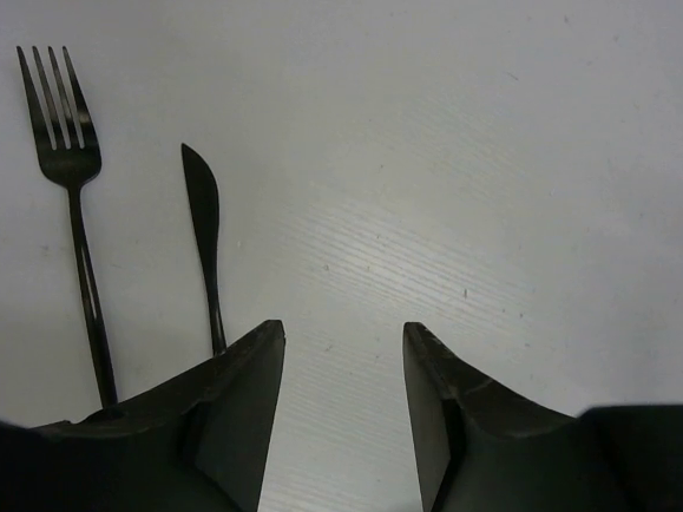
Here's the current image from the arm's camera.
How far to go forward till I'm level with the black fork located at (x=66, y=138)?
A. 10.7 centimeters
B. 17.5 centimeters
A. 10.7 centimeters
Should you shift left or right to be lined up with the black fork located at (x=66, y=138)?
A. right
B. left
B. left
